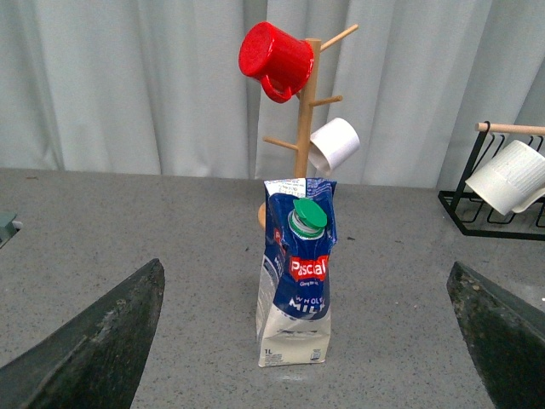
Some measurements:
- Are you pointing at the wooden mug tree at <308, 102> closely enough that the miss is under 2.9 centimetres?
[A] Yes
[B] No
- [B]
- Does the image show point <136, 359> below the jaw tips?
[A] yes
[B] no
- [A]
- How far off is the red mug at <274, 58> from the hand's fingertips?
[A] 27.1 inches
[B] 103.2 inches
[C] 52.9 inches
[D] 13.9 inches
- [D]
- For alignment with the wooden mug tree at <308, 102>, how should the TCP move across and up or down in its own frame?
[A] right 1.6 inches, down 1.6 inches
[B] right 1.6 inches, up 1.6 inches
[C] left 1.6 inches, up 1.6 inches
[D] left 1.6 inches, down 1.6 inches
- [A]
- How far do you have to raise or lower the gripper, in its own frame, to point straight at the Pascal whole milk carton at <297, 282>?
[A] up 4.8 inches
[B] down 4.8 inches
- [B]
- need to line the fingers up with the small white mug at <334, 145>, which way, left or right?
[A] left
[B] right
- [B]
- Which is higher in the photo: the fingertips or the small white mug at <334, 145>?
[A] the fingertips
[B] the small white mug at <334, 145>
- [B]
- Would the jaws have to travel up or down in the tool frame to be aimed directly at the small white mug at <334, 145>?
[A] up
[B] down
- [B]
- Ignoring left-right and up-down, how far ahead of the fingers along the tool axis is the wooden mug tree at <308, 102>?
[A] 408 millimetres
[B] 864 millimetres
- [A]
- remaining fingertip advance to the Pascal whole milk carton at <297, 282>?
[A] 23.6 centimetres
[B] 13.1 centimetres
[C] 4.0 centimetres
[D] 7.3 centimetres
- [B]
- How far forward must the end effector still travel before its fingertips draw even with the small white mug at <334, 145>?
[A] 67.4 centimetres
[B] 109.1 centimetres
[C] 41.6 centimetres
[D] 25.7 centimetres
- [C]
